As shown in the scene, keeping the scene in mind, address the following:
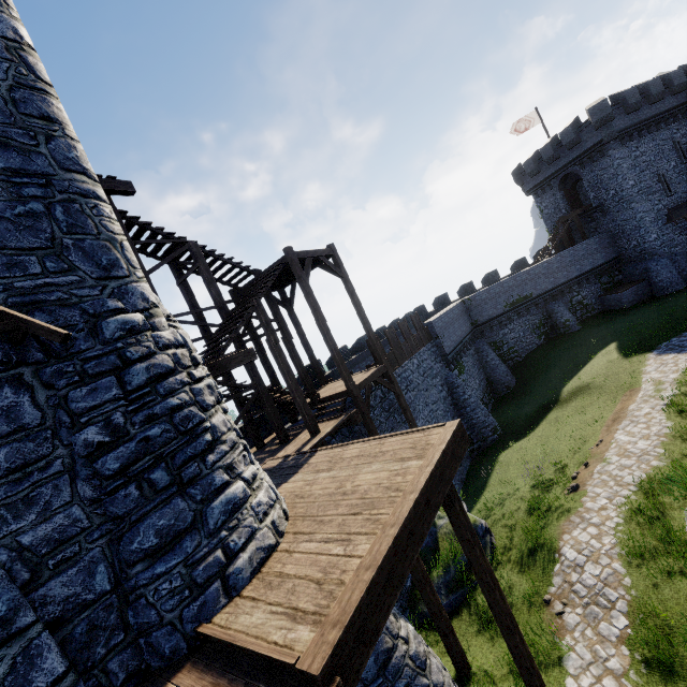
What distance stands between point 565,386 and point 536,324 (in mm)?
10464

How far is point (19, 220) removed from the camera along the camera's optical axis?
4.99m

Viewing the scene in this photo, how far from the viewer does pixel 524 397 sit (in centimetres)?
2605

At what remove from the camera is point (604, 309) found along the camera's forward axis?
3234cm

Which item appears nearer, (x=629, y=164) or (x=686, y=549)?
(x=686, y=549)

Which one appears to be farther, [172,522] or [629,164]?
[629,164]

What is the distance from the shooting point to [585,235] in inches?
1304

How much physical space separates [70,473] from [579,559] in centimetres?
1210

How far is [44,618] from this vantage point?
3.92 m

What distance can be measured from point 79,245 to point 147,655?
593cm

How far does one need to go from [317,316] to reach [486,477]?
43.8 feet

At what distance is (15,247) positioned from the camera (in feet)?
15.9

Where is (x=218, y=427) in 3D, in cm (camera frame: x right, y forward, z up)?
(-220, 604, -148)

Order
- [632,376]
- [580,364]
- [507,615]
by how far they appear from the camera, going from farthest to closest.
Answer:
[580,364] > [632,376] > [507,615]

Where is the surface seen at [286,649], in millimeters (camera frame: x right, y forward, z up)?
(-589, 3523, -3144)

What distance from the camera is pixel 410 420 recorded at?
623 inches

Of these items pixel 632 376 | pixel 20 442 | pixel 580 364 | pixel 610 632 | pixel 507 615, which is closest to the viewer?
pixel 20 442

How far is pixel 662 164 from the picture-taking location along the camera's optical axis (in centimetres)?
2984

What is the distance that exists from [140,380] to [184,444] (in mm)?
1220

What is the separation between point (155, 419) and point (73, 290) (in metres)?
2.31

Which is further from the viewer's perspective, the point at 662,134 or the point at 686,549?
the point at 662,134

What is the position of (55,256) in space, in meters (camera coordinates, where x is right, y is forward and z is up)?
(-4.35, 5.18, 1.32)

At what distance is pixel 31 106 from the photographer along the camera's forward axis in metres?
5.62
